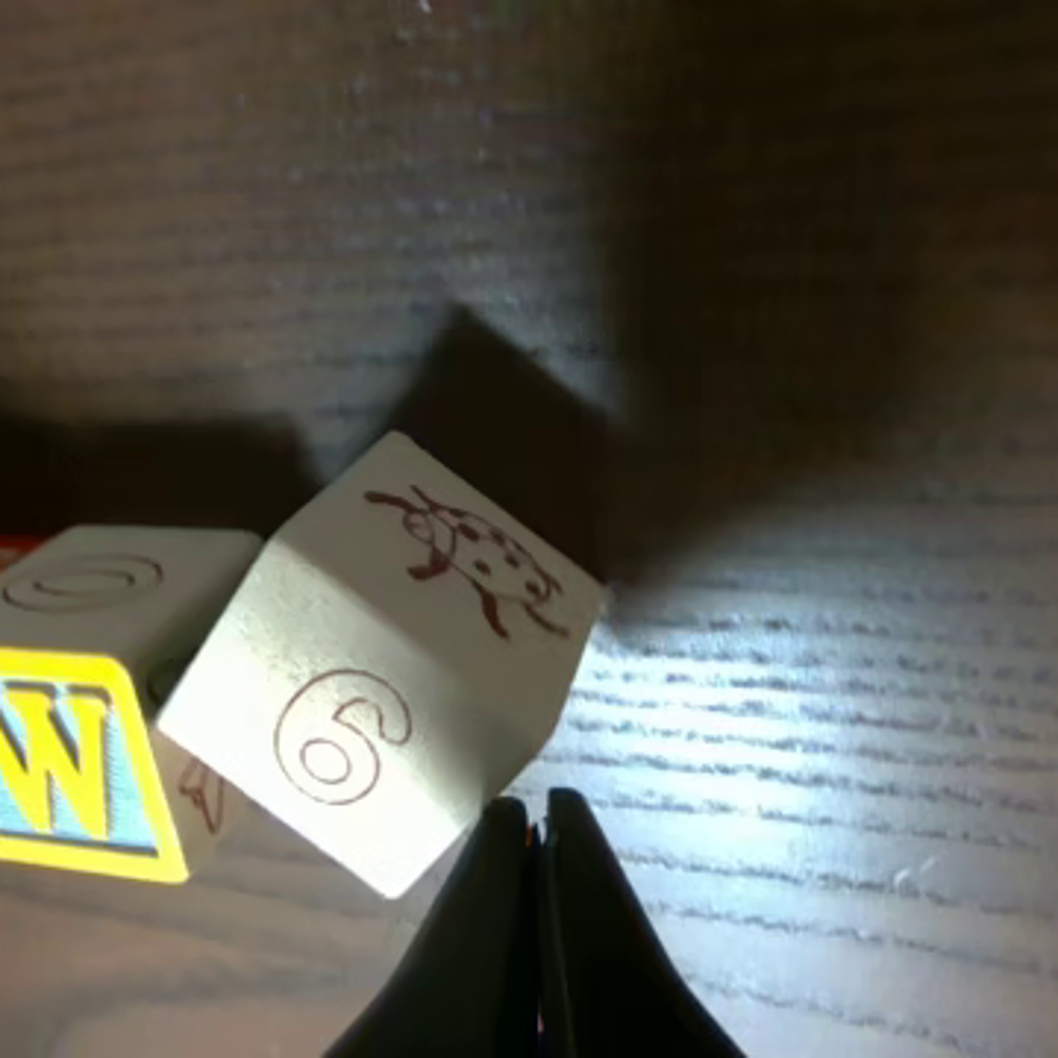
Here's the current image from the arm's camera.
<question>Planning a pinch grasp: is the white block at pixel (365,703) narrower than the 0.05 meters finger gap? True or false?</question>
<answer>True.</answer>
